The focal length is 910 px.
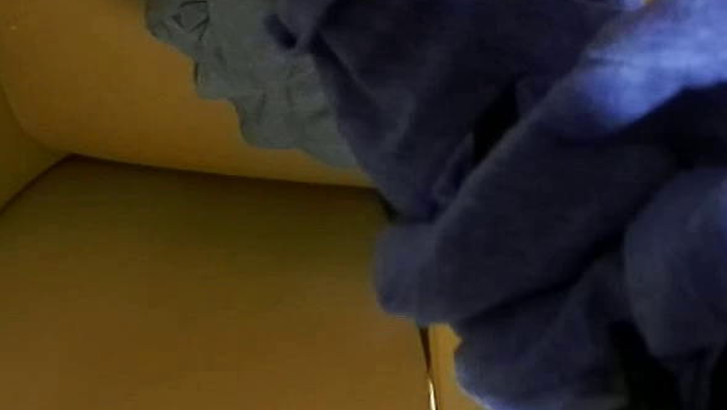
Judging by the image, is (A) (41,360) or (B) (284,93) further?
(A) (41,360)

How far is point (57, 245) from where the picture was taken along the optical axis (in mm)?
1100

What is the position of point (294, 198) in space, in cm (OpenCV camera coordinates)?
(-7.8, -0.6, 109.9)

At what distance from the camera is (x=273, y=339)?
3.169 feet

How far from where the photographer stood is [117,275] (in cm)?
105.6

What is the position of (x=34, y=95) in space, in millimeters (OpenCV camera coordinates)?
(-367, -121, 1118)

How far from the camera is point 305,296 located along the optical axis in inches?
39.27

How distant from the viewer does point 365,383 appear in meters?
0.914

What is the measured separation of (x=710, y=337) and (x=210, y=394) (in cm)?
84.5

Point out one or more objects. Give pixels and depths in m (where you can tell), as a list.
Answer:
- shirt (670, 159)
- armchair (174, 368): 0.964 m

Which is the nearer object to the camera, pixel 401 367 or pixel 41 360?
pixel 401 367

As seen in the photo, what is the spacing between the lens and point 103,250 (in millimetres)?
1084

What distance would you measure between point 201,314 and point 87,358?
4.79 inches

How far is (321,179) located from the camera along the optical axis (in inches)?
42.96

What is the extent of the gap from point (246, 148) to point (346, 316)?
0.240 meters

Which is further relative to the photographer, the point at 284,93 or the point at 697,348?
the point at 284,93

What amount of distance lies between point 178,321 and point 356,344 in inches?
7.76

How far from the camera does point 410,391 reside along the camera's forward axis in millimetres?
898
